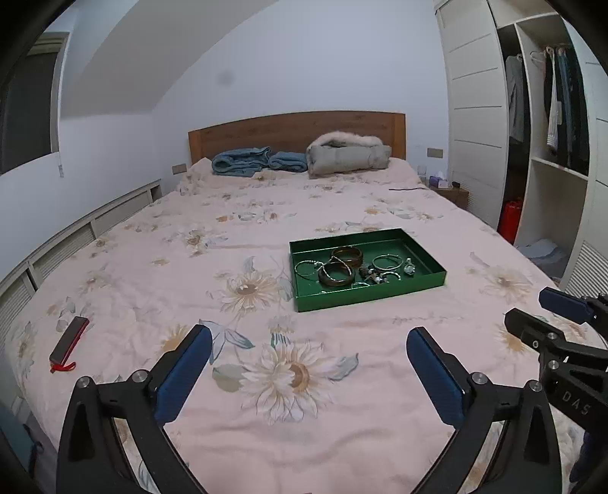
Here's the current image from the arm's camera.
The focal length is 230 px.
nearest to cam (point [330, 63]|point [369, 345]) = point [369, 345]
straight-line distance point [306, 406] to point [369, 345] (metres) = 0.130
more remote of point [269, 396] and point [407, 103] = point [407, 103]
